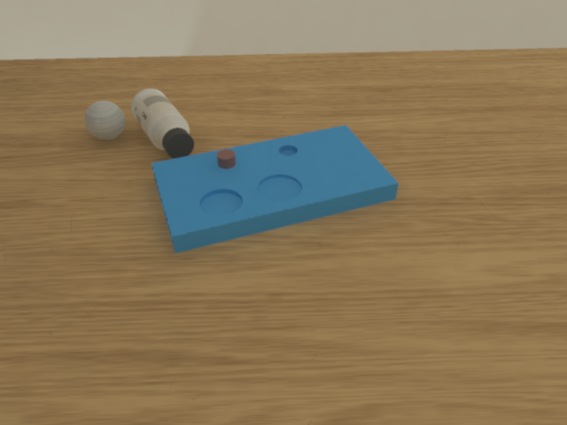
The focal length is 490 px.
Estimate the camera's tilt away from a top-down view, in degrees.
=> 50°.
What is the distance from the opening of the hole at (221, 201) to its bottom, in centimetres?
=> 0.5 centimeters.
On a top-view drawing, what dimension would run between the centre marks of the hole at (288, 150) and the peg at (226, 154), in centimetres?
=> 6.5 centimeters.
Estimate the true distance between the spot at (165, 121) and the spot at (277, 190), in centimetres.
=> 14.8 centimeters.
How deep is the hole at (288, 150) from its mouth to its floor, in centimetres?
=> 0.6 centimeters.
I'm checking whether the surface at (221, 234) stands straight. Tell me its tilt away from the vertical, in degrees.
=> 0°.
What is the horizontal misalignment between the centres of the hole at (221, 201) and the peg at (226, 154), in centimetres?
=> 6.0 centimeters.
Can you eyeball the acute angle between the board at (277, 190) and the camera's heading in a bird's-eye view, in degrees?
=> 70°.
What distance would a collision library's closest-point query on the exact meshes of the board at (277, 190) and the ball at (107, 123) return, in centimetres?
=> 8.4 centimeters.
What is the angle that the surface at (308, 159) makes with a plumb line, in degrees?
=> 90°.
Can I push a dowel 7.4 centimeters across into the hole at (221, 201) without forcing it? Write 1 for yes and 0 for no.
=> 0
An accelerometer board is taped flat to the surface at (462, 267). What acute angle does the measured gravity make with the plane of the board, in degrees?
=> 90°.
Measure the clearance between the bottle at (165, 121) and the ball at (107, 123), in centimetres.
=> 1.1 centimeters.
